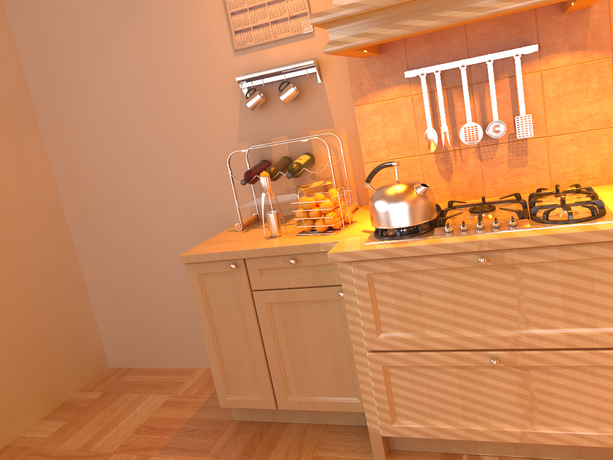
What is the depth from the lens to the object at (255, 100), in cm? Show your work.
Edges: (246, 106), (261, 92)
Physical span parallel to the image plane: about 9.6 cm
Span in pixels = sqrt((261 - 246)^2 + (106 - 92)^2) = 21 px
Focal length: about 530 px
Depth = focal length * physical span / span in pixels = 530 * 9.6 / 21 = 242.3 cm
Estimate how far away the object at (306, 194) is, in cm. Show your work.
Edges: (297, 194), (327, 193)
Physical span parallel to the image plane: about 13.8 cm
Span in pixels = sqrt((327 - 297)^2 + (194 - 193)^2) = 30 px
Depth = focal length * physical span / span in pixels = 530 * 13.8 / 30 = 243.8 cm
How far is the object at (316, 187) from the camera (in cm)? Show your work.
Edges: (295, 188), (334, 185)
Physical span parallel to the image plane: about 18.2 cm
Span in pixels = sqrt((334 - 295)^2 + (188 - 185)^2) = 39 px
Depth = focal length * physical span / span in pixels = 530 * 18.2 / 39 = 247.3 cm
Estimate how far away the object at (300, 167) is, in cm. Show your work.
Edges: (286, 177), (313, 155)
Physical span parallel to the image plane: about 16.1 cm
Span in pixels = sqrt((313 - 286)^2 + (177 - 155)^2) = 35 px
Depth = focal length * physical span / span in pixels = 530 * 16.1 / 35 = 243.8 cm
